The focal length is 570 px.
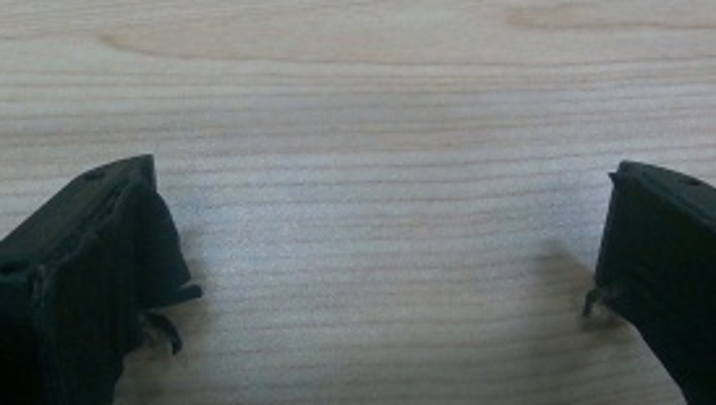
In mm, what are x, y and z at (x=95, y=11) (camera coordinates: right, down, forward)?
(-60, -43, 123)

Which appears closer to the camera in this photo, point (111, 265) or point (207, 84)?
point (111, 265)

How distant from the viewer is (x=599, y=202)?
0.111 metres

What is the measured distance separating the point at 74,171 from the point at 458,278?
76 mm

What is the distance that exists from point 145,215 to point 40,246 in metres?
0.022

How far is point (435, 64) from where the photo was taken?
0.402 feet

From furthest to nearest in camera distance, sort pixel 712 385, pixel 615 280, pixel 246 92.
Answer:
pixel 246 92
pixel 615 280
pixel 712 385

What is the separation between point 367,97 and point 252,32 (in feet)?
0.099

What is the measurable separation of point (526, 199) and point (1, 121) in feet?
0.347

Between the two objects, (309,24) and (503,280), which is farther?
(309,24)

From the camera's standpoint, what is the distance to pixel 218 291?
0.326 feet

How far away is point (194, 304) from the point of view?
9.8 cm

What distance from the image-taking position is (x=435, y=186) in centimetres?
11.0

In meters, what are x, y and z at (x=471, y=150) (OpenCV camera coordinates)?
(0.023, -0.011, 0.114)

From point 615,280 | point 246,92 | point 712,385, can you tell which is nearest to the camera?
point 712,385

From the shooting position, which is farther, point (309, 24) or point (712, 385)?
point (309, 24)

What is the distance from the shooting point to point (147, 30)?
0.121 metres

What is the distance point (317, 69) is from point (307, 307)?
0.051m

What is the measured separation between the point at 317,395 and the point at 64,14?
99mm

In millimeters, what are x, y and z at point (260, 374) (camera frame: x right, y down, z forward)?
(-16, 28, 94)

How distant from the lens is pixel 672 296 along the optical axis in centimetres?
7.5

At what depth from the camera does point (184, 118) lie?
113mm

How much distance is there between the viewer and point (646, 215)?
7.9 centimetres
